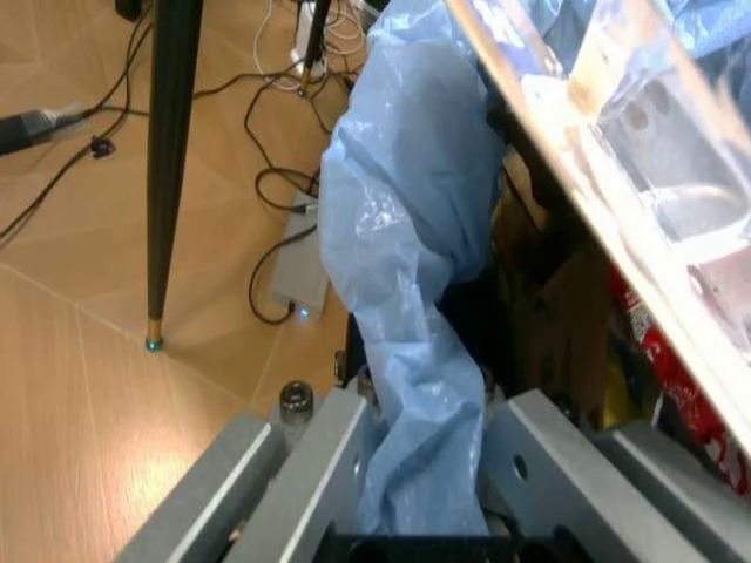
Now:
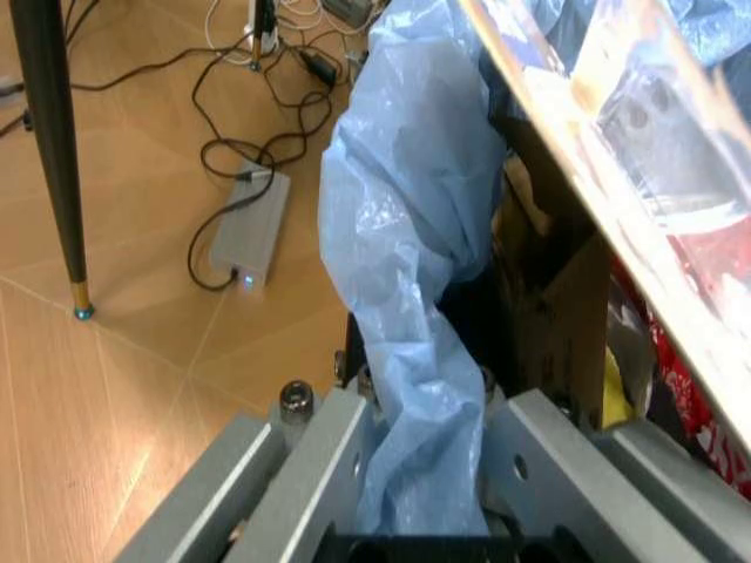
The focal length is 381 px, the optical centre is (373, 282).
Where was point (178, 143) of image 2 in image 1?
[234, 172]
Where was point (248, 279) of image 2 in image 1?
[303, 313]
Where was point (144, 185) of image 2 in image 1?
[204, 215]
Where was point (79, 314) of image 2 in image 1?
[150, 345]
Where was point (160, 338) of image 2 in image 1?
[224, 370]
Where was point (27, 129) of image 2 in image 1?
[95, 156]
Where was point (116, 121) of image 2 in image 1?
hidden
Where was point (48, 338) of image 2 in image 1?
[122, 368]
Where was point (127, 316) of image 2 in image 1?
[193, 347]
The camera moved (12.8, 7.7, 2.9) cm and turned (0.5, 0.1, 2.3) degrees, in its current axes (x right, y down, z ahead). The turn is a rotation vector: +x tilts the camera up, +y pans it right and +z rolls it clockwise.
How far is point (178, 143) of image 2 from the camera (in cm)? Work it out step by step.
Same point in image 1: (234, 172)
Lens distortion: small, but non-square pixels can throw off triangulation
Estimated depth ≈ 101.4 cm
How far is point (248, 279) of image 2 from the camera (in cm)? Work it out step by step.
Same point in image 1: (303, 313)
Lens distortion: small
Corrected for the turn = (303, 313) rotated by (-0.5, -0.1, -2.3) degrees = (304, 319)
Shift in x = 304 - 248 = 56 px
Pixels from centre = 304 - 373 = -69 px
Depth = (focal length * move right - pixels from centre * move ahead) / shift = (381 * 12.8 - (-69) * 2.9) / 56 = (4876.8 - (-200.1)) / 56 = 5076.9 / 56 = 90.7 cm
